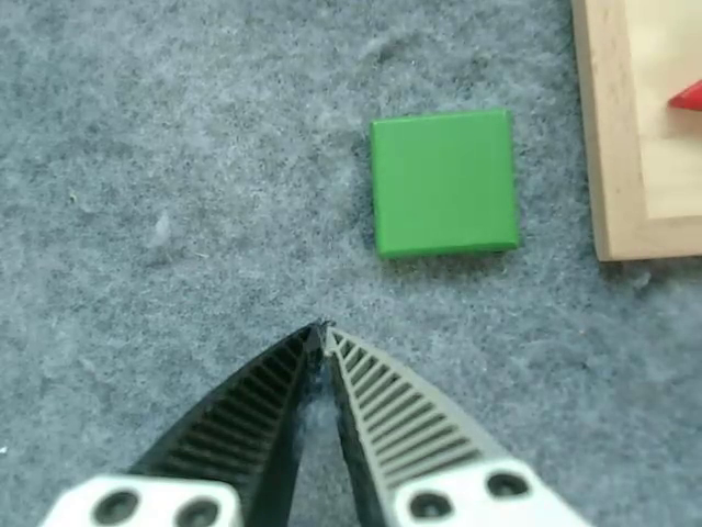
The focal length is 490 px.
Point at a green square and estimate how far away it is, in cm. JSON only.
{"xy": [444, 198], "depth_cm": 12.2}
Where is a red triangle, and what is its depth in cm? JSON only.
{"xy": [688, 99], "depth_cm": 11.8}
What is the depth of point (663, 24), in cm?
12.5
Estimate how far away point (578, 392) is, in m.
0.124
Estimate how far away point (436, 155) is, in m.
0.122
